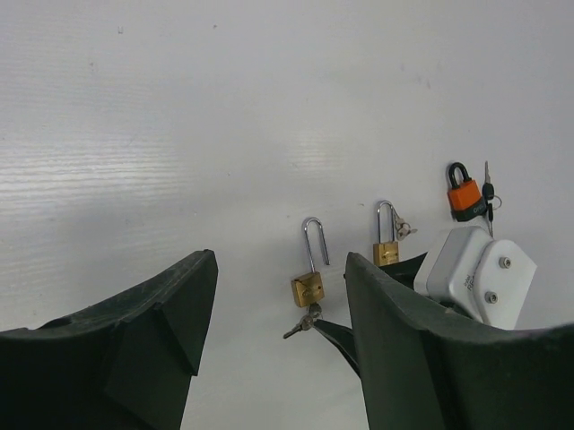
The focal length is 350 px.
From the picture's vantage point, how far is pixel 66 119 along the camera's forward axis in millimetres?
247

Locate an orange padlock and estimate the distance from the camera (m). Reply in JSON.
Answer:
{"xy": [464, 193], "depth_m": 0.439}

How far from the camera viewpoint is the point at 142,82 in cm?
27.0

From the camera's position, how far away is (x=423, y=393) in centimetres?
6.1

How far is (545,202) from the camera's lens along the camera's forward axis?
0.57 metres

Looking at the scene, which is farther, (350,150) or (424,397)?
(350,150)

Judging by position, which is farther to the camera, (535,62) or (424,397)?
(535,62)

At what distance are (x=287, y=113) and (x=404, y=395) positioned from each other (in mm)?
297

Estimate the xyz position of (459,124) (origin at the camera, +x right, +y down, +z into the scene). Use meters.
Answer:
(0.222, -0.124, 0.459)

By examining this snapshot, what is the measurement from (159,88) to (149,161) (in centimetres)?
5.9

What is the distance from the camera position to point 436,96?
0.43 metres

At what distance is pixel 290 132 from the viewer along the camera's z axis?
33.5 cm

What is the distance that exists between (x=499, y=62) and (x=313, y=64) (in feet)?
1.06

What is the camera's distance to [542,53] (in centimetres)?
55.3

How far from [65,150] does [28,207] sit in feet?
0.15

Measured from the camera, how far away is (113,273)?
264 millimetres

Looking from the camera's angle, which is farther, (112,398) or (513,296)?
(513,296)

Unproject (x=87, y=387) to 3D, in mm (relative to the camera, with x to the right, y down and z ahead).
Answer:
(-35, 29, 60)
